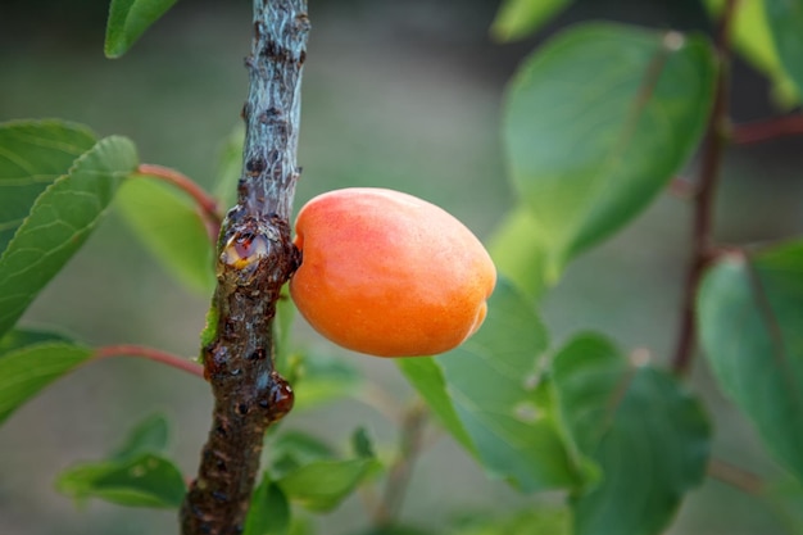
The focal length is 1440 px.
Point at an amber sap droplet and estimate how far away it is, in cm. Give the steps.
Position in the image: (244, 250)
Opposite edges: (221, 258), (267, 241)
Apparent size = √((267 − 221)² + (258 − 241)²) = 49 px
Real size ≈ 1.0 cm
Depth = focal length × real size / apparent size = 1440 × 1.0 / 49 = 29.4 cm
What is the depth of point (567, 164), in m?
0.499
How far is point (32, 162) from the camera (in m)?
0.354
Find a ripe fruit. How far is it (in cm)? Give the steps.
Position in the image: (390, 272)
Opposite edges: (295, 239), (485, 308)
Apparent size = √((485 − 295)² + (308 − 239)²) = 202 px
Real size ≈ 4.4 cm
Depth = focal length × real size / apparent size = 1440 × 4.4 / 202 = 31.4 cm
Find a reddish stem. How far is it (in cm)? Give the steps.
Position in the image: (152, 357)
Opposite edges: (98, 348), (203, 367)
Apparent size = √((203 − 98)² + (367 − 348)²) = 107 px
Real size ≈ 2.8 cm
Depth = focal length × real size / apparent size = 1440 × 2.8 / 107 = 37.7 cm
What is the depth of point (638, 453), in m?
0.502
